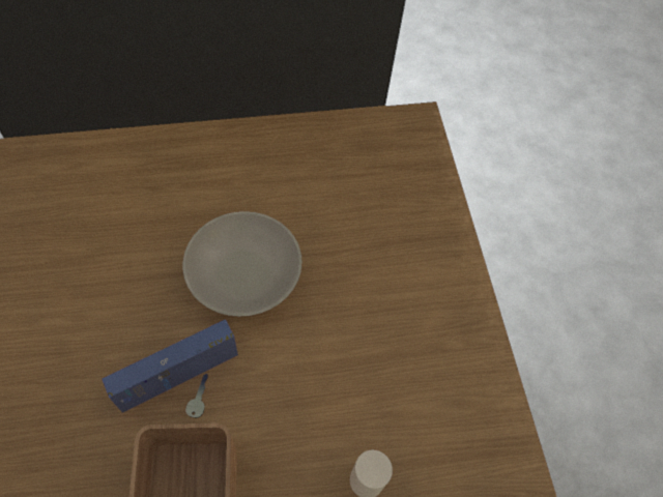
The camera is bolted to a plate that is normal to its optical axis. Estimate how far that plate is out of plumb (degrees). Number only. 60
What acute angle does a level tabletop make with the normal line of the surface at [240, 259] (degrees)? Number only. 90
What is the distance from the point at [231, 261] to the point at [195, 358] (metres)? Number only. 0.154
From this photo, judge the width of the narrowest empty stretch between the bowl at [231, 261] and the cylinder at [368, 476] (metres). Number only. 0.191
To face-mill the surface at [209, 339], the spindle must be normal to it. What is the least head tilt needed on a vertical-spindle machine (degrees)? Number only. 0
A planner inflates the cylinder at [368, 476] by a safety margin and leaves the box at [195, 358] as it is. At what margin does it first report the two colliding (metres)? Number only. 0.180
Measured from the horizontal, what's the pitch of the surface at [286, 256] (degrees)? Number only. 46
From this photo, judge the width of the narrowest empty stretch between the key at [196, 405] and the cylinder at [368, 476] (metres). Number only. 0.173
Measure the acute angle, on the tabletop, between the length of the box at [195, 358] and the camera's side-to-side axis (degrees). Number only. 30
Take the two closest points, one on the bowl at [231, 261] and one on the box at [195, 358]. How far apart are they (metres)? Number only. 0.015
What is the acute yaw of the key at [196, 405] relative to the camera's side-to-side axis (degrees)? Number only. 77
